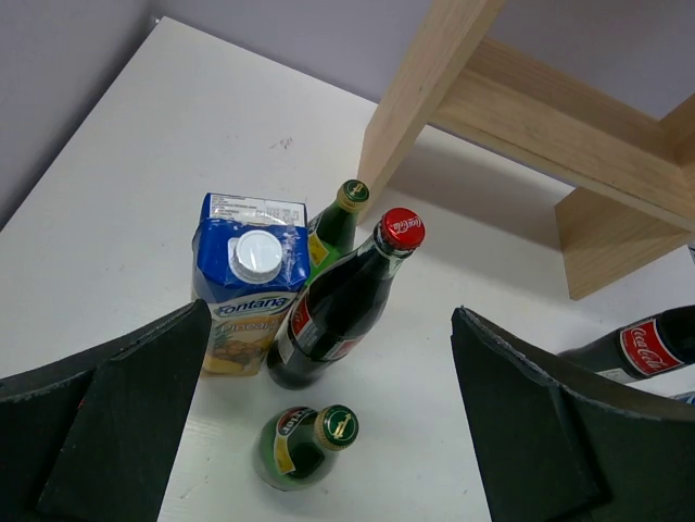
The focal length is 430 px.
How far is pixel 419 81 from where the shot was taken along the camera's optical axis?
47.1 cm

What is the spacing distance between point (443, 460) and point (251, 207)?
37.5 centimetres

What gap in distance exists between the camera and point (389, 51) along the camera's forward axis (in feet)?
2.253

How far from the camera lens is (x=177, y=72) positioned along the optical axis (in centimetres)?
63.2

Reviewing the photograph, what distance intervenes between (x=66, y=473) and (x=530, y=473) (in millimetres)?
88

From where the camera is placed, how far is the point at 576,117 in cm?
53.1

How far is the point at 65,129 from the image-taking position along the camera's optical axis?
20.58 inches

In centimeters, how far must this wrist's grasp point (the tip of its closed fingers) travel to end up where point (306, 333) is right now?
19.9

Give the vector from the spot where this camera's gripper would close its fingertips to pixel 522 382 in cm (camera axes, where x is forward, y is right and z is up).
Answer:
(-6.0, 4.3, -0.7)

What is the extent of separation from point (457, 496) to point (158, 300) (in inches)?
15.59

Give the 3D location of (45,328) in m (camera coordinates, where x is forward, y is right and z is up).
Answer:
(0.412, -0.295, -0.064)

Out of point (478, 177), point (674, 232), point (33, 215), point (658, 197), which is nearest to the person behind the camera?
point (33, 215)

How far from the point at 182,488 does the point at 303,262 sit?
265mm

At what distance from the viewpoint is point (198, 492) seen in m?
0.391

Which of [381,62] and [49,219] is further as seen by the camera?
[381,62]

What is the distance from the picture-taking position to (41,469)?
0.225 ft

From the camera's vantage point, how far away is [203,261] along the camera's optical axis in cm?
25.6

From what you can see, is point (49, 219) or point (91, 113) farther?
point (91, 113)

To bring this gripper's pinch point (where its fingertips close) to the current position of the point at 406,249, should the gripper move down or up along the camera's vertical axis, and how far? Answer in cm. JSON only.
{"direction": "up", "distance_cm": 2.6}

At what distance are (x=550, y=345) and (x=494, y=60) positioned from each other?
40.2 cm

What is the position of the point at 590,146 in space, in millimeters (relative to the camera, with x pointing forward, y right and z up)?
(508, 295, 142)

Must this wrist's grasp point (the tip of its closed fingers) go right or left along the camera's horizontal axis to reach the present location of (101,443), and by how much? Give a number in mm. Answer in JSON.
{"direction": "left", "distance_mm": 44}

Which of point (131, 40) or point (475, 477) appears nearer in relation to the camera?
point (475, 477)

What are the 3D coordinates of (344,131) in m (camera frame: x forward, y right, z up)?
(0.694, -0.002, 0.216)

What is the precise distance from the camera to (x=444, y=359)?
1.800 ft

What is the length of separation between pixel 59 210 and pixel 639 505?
557 millimetres

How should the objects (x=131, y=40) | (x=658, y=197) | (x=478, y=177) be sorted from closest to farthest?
(x=658, y=197) → (x=131, y=40) → (x=478, y=177)
